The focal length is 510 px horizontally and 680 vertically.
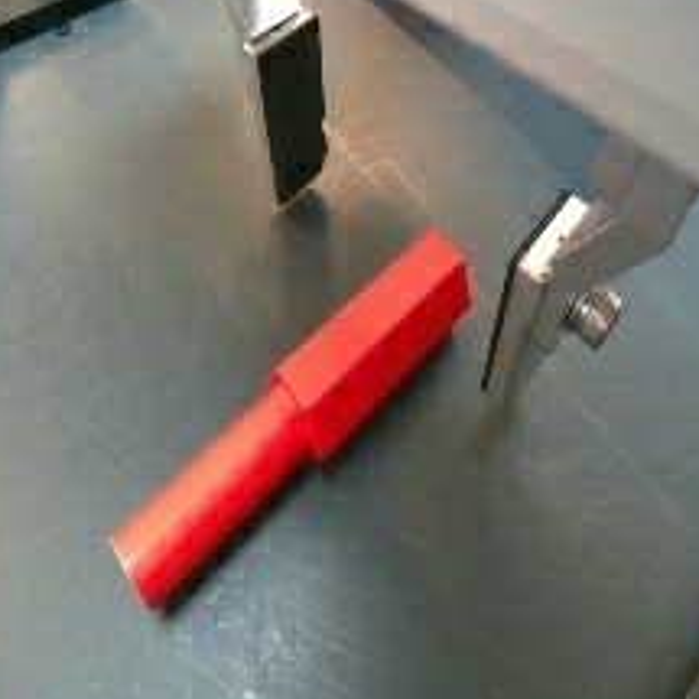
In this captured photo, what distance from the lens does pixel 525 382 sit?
0.135 m

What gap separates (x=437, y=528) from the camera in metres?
0.125

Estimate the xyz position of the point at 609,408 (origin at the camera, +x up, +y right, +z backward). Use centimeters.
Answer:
(-1.2, 7.4, -14.1)

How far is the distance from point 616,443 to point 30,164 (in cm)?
20.1

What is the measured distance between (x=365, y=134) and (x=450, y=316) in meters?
0.076

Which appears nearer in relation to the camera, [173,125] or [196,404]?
[196,404]

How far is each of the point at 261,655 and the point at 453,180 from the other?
13.1 cm

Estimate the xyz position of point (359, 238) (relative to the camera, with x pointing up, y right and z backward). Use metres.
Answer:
(0.027, 0.003, -0.167)

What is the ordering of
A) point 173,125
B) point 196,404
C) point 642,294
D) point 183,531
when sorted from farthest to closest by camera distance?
point 173,125
point 642,294
point 196,404
point 183,531

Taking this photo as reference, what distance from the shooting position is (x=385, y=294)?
0.132 meters

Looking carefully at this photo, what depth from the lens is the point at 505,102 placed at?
0.660 feet

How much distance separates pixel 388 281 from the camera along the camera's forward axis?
5.26 inches

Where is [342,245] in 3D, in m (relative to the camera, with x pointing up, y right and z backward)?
(0.025, -0.002, -0.166)

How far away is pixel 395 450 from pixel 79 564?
0.079m

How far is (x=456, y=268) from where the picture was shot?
0.449ft

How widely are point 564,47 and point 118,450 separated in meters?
0.121

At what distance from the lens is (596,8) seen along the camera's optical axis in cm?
6.1

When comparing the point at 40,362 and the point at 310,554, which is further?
the point at 40,362

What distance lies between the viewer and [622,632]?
11.5 cm

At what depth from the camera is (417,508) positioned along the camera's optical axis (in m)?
0.127

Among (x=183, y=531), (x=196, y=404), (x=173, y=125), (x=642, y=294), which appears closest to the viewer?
(x=183, y=531)

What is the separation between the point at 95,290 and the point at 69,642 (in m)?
0.077
